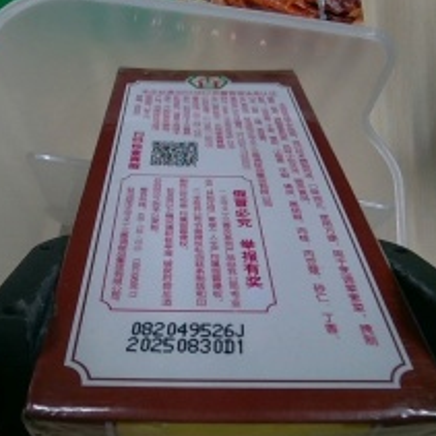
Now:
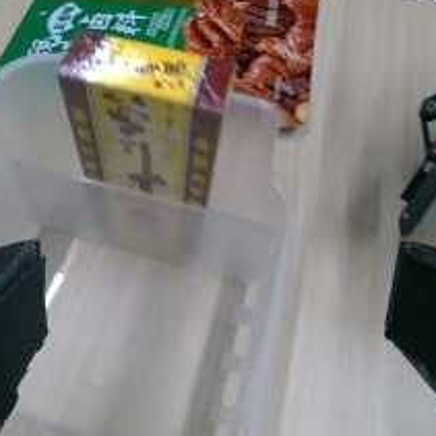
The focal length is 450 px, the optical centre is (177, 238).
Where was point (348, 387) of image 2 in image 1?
out of view
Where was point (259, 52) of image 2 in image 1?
out of view
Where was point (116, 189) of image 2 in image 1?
hidden
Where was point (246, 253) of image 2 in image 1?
hidden
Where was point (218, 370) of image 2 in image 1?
hidden
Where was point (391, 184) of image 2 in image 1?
out of view
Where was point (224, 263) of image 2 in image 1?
hidden
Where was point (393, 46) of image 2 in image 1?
out of view
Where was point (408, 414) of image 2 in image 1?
out of view
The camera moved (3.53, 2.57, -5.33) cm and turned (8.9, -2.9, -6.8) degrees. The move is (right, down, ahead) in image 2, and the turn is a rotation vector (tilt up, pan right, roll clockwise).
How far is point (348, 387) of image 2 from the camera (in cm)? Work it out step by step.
Same point in image 1: out of view, so can't triangulate
Depth by eye: about 22.9 cm
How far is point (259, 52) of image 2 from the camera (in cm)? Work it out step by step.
Same point in image 1: out of view, so can't triangulate
Depth by eye: about 33.2 cm
